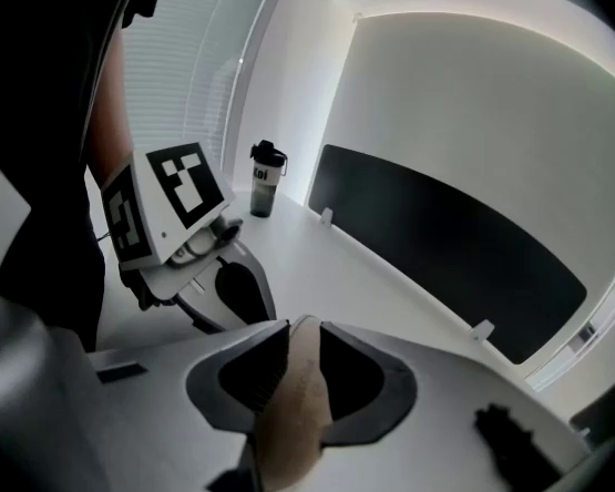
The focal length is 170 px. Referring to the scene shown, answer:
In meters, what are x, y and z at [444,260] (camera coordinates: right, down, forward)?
(0.312, 0.037, 0.318)

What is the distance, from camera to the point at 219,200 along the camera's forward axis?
0.122 meters

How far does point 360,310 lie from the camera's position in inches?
11.51

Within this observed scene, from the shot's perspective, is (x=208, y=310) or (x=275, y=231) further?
(x=275, y=231)

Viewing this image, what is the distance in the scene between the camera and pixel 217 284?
0.133 meters

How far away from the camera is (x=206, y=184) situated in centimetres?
10.9

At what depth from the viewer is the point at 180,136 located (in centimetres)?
42.4

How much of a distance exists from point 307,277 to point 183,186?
0.275m

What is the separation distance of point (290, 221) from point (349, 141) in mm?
435

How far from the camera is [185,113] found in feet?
1.282

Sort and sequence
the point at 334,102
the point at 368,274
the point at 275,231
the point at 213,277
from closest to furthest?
1. the point at 213,277
2. the point at 368,274
3. the point at 275,231
4. the point at 334,102

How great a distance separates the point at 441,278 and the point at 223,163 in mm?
797

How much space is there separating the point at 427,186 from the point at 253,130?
62.6 cm

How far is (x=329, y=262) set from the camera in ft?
1.298

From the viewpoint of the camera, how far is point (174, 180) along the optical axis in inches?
3.27

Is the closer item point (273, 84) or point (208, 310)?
point (208, 310)

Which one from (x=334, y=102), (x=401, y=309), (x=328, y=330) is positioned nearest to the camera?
(x=328, y=330)

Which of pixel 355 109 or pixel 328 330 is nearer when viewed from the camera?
pixel 328 330

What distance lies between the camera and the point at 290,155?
2.318 ft

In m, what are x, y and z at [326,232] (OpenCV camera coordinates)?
(0.060, -0.044, 0.526)

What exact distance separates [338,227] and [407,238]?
238 millimetres

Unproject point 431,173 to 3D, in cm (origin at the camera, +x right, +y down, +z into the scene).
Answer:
(39.9, -22.7, 43.4)

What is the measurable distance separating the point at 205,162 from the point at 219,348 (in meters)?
0.127
